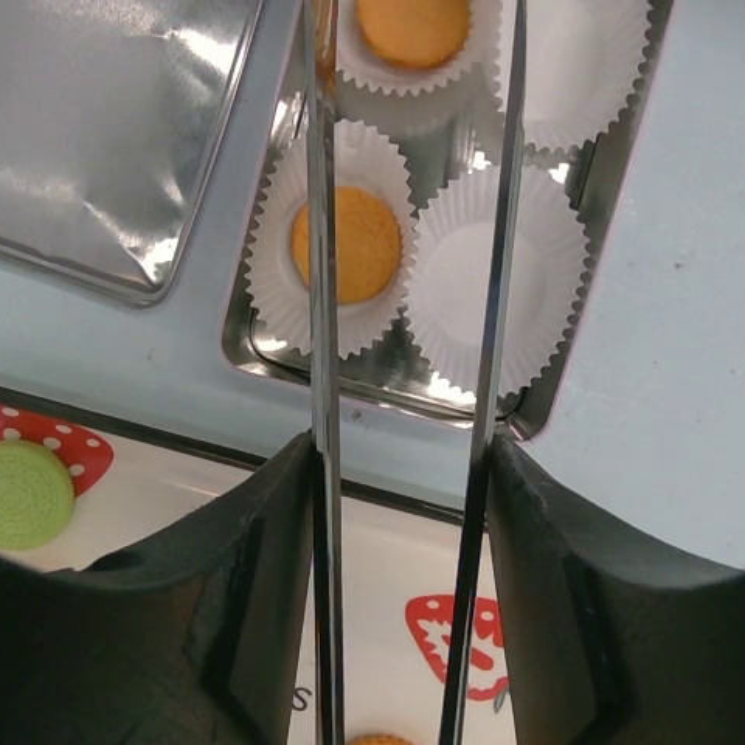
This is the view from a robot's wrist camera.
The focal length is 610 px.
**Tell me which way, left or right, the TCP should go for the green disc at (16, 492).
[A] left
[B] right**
A

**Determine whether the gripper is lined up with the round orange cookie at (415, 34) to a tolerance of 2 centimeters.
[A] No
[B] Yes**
A

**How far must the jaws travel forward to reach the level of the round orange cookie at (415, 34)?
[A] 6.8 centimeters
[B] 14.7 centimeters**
B

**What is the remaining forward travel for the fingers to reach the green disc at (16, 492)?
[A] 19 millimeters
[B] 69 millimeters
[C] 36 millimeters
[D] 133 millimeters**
C

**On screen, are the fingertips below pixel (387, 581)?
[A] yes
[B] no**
B

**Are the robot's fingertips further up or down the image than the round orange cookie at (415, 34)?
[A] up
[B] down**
B

